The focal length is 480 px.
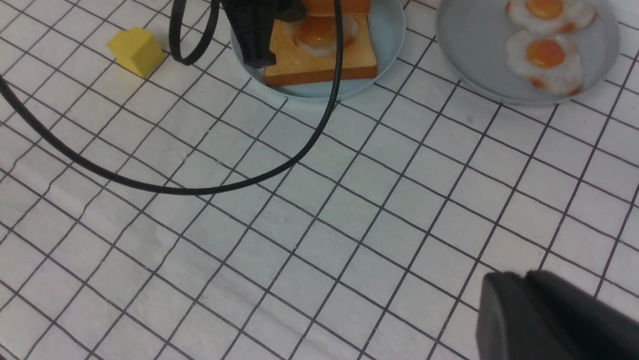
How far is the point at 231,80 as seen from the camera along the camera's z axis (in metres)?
0.523

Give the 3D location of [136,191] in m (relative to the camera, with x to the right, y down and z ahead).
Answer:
(-0.178, 0.011, 0.473)

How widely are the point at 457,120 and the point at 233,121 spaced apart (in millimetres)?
228

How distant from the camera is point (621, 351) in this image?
0.080m

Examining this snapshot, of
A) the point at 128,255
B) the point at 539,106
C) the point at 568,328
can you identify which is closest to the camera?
the point at 568,328

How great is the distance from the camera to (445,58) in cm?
49.7

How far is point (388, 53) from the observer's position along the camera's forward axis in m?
0.513

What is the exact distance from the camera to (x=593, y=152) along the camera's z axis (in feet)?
1.511

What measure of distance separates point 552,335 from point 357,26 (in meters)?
0.460

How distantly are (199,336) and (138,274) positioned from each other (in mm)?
82

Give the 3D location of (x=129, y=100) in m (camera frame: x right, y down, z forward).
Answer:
(-0.202, -0.084, 0.521)

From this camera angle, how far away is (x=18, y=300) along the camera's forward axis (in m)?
0.434

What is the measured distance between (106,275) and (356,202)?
23.7cm

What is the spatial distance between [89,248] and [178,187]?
0.317ft

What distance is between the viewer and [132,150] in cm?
49.3

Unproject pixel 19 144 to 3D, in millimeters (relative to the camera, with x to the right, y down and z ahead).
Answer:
(-310, -37, 505)

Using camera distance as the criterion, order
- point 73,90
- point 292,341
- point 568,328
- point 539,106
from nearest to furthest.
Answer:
point 568,328, point 292,341, point 539,106, point 73,90

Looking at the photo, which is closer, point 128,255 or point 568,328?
point 568,328

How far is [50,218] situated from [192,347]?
0.193 metres

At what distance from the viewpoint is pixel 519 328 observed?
0.088 m

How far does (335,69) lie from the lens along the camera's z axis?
1.534ft

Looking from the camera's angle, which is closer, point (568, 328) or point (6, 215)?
point (568, 328)
